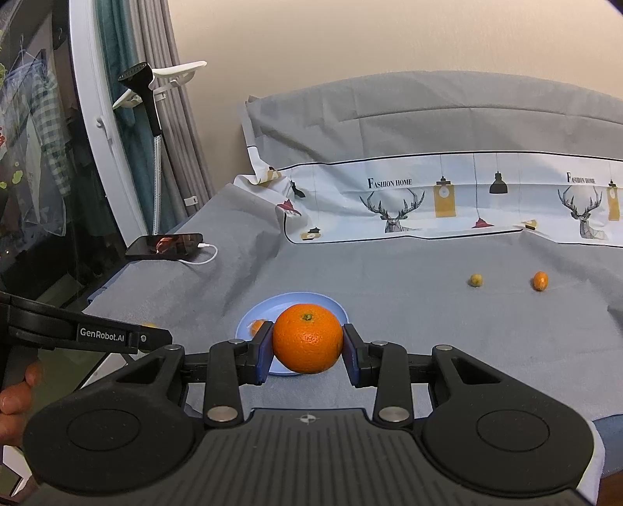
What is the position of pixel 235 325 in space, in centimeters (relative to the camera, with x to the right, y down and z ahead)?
(-14.1, 12.3, 53.2)

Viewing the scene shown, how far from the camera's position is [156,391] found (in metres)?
0.062

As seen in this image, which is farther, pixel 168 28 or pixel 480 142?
pixel 168 28

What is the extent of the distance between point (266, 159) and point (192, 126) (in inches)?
19.34

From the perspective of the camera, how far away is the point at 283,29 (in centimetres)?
79.6

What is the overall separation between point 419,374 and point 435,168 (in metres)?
0.761

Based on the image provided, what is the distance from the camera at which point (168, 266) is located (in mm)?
475

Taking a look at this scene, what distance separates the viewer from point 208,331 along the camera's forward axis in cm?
48.6

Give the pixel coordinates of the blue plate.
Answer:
(296, 301)

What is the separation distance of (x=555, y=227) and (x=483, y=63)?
22.07 inches

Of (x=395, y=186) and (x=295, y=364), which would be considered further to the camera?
(x=395, y=186)

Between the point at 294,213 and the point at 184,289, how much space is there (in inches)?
15.49

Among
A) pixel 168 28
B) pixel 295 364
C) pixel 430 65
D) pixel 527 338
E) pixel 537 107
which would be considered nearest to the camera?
pixel 295 364

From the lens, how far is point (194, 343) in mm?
444

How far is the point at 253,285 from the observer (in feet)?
2.075

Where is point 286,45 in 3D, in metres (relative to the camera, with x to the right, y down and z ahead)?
(-0.081, -0.762, 0.829)

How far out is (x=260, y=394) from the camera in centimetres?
40.5

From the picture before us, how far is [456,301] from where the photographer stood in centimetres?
50.0
